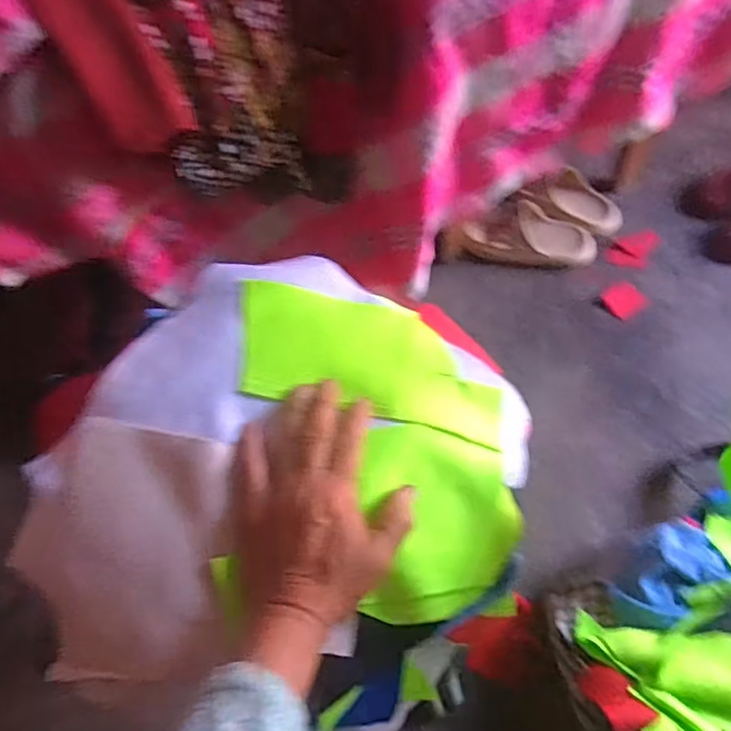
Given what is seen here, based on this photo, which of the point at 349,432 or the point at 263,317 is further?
the point at 263,317

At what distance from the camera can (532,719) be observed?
2.501 feet

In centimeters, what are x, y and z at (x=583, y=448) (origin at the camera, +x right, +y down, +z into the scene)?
(32.1, 12.3, 91.6)

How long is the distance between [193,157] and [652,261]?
805 millimetres

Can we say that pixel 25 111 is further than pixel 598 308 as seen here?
No

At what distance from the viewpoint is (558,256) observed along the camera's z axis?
1.04 metres

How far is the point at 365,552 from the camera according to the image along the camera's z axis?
0.38m

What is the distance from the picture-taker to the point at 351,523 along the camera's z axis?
1.277 feet

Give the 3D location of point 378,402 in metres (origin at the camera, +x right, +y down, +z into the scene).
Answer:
(0.009, 0.026, 0.441)

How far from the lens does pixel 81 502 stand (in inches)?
16.51

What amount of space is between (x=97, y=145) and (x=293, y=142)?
7.57 inches

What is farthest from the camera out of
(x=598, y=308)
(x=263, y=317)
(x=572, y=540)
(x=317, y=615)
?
(x=598, y=308)

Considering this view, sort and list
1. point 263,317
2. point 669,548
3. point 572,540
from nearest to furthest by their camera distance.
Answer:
point 263,317, point 669,548, point 572,540

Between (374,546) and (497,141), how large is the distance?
1.603 feet

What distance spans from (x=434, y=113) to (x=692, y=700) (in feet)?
2.21

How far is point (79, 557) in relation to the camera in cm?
41.4

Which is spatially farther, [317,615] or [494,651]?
[494,651]

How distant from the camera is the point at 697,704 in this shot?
0.66 m

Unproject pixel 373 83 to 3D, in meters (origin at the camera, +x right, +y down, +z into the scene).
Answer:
(0.008, -0.278, 0.614)

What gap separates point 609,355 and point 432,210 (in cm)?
44.4

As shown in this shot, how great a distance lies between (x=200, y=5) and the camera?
53.1cm

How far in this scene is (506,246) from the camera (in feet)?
3.40

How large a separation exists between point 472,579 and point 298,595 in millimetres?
119
